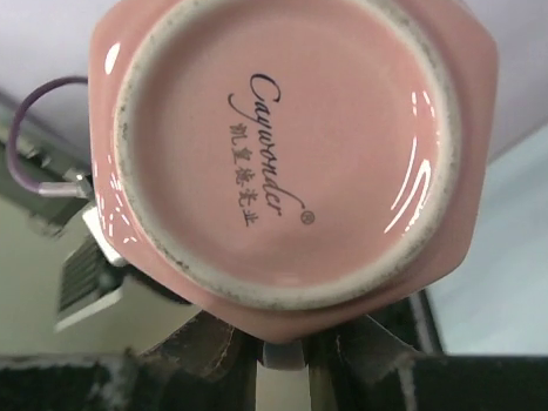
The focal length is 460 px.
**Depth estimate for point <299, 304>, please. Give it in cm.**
7.3 cm.

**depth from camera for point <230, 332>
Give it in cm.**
8.7 cm.

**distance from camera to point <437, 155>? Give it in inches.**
2.8 in.

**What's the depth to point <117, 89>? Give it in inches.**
2.7 in.

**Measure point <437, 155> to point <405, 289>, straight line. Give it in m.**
0.024 m.

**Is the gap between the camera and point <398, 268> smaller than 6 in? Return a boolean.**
True

